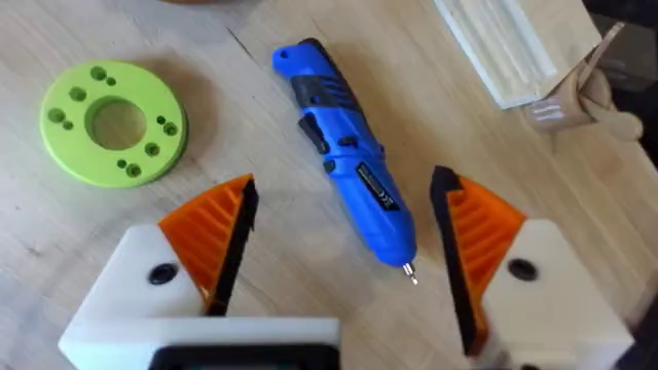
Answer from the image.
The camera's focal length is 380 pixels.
Tell me how far into the scene the blue screwdriver seen at (345, 162) sits, measured from the camera. Report lengths in cm. No need to be exact. Just the number. -> 30
Compute the depth of the table seen at (236, 93) in camera coordinates. Report lengths in cm. No need to be exact. Just the number. -> 31
How far back from the lens is the green disc seen at (114, 122)? Report lengths in cm. No need to be exact. Just the number. -> 27
Please report the distance between the lens and the point at (326, 274). Report lengths in cm. No need to be exact. Just the number. -> 33
Which is nearer to us in this shot, the point at (487, 114) or the point at (233, 142)? -> point at (233, 142)
How far is the blue screwdriver seen at (345, 162) away from the green disc seen at (114, 122)? Report lengths in cm. No need to be exact. Just the number. -> 17
Calculate the distance from the point at (11, 164) to the table seen at (236, 93). Report lengths in cm. No need to be exact. Just the number. -> 16
